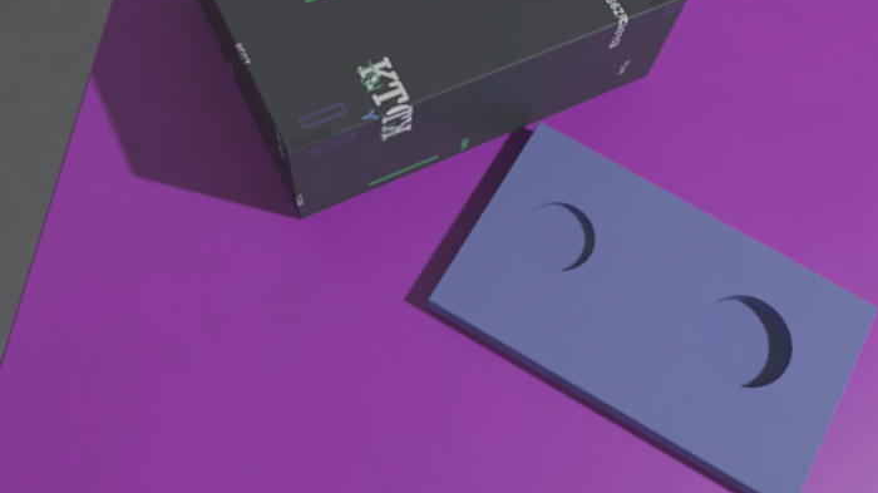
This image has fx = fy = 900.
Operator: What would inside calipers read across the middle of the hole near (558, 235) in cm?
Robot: 4
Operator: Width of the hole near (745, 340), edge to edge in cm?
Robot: 5
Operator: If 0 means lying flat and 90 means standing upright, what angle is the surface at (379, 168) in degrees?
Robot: 90
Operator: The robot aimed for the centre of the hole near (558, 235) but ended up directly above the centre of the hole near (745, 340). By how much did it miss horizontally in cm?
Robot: 10
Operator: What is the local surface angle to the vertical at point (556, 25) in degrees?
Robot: 90
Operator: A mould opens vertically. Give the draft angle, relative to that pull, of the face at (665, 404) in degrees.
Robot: 90
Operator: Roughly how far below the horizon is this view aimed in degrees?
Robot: 69
